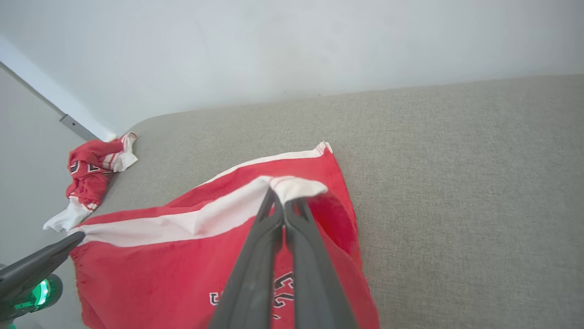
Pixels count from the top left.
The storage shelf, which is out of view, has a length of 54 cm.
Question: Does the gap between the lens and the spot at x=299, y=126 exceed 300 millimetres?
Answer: Yes

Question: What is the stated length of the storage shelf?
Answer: 54 cm

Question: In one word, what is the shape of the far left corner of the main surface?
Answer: Rounded

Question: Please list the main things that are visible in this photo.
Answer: Two fabric items, a surface, gripper parts

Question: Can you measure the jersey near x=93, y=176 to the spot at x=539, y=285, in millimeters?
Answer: 649 millimetres

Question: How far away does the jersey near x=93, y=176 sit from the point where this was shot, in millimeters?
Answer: 426 millimetres

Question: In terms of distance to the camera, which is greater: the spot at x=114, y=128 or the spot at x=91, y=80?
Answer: The spot at x=114, y=128

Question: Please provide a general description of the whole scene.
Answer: A large piece of red fabric with white trim lies on a grey surface, partly behind the dark fingers of a gripper. A smaller crumpled red and white fabric item rests near the left edge of the surface. A pale wall is behind the surface, and a green light glows on a dark device at the lower left.

